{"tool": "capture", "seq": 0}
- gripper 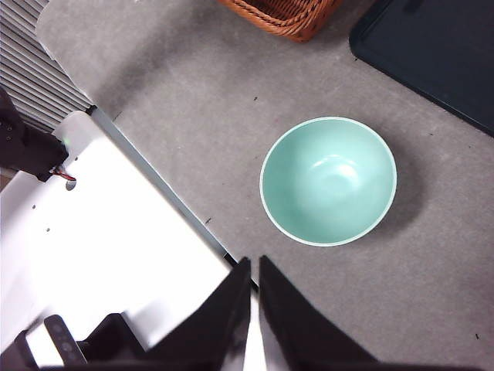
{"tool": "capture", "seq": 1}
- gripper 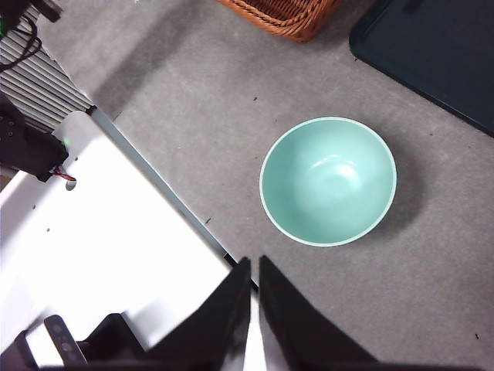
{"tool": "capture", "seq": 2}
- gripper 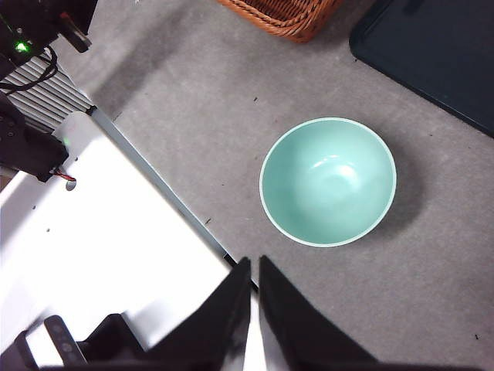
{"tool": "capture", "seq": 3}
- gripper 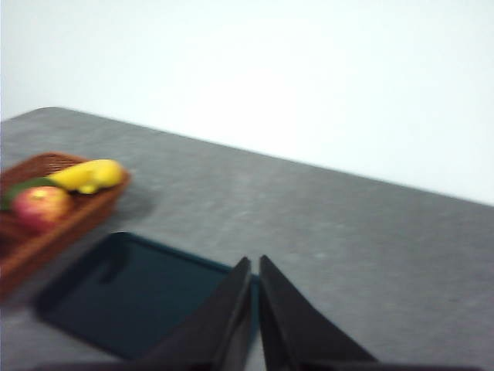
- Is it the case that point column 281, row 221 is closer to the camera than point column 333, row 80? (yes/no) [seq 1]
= yes
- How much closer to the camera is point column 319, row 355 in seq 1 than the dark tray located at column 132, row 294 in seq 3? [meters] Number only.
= 0.378
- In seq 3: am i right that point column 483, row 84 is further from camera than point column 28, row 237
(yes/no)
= yes
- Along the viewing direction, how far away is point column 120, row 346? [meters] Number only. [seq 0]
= 0.381
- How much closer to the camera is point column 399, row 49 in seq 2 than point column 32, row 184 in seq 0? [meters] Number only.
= 0.148
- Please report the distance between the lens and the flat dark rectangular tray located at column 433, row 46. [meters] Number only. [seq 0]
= 0.360
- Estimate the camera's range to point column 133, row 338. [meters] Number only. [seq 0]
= 0.385
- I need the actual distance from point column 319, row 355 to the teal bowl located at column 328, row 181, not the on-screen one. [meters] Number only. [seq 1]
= 0.303
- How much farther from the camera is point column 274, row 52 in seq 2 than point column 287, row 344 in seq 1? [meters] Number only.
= 0.361
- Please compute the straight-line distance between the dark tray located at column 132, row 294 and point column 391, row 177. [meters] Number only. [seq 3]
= 0.540
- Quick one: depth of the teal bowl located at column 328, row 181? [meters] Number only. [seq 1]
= 0.361
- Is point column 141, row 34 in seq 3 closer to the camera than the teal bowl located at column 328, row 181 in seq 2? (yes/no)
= no
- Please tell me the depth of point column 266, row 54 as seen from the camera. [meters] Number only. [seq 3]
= 0.684
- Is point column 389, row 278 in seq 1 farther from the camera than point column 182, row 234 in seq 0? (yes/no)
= no
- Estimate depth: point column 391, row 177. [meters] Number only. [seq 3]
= 0.719
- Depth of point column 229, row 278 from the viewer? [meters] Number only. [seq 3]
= 0.104
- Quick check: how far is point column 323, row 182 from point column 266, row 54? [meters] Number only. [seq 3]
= 0.280
